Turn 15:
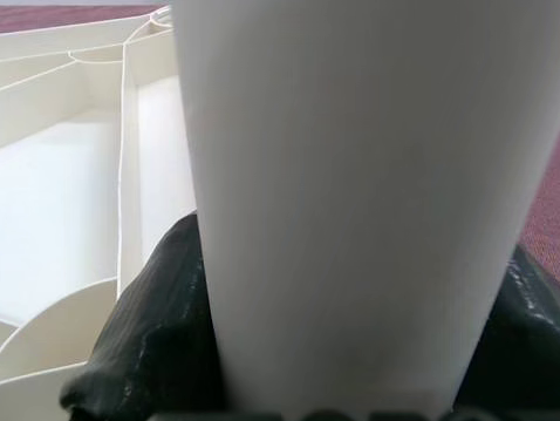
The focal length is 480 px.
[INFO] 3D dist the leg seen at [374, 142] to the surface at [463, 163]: 1 cm
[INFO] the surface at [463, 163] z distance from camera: 6 cm
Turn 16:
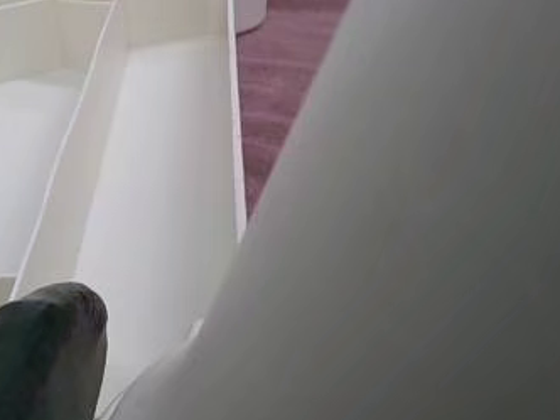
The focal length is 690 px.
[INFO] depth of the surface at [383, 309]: 6 cm
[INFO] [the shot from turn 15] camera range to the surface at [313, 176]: 6 cm
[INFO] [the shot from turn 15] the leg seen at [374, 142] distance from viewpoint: 6 cm
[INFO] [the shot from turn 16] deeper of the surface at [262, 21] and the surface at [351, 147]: The surface at [262, 21]
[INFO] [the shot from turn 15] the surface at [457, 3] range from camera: 5 cm
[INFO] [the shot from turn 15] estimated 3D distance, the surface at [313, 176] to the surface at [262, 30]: 2 cm
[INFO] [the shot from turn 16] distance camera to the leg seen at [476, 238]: 6 cm
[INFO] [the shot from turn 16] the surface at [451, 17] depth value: 6 cm
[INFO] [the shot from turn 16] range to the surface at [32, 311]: 8 cm
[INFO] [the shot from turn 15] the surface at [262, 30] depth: 5 cm
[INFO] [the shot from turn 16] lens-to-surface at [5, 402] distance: 6 cm
